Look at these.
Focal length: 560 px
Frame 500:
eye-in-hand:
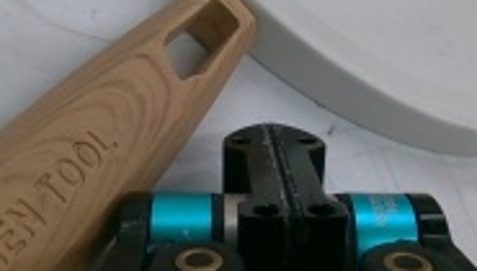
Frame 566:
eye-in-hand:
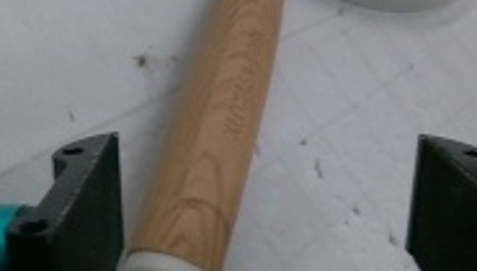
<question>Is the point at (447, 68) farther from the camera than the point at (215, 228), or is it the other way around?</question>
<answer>The point at (447, 68), by depth.</answer>
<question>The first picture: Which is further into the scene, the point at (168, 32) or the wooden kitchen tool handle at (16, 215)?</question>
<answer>The point at (168, 32) is more distant.</answer>
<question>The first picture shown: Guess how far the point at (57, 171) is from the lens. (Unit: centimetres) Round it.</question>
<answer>It's 8 cm away.</answer>
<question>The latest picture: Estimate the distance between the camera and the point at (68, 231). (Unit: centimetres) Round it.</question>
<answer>Maybe 7 cm.</answer>
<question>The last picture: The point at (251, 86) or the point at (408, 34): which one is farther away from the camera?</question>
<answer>The more distant is the point at (408, 34).</answer>
